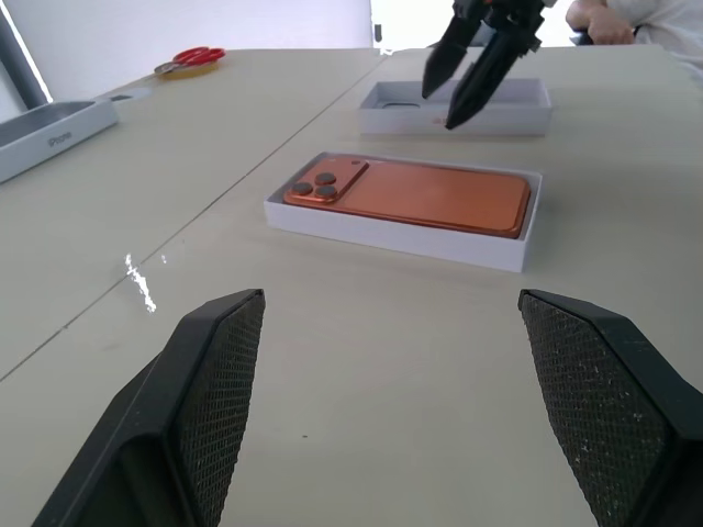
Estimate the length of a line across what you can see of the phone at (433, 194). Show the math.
Real size ≈ 16.0 cm
Edge pixels: (301, 176), (526, 208)
Size in pixels = √((526 − 301)² + (208 − 176)²) = 227 px
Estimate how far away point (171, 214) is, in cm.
34.7
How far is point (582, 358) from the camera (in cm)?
7.7
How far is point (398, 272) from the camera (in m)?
0.261
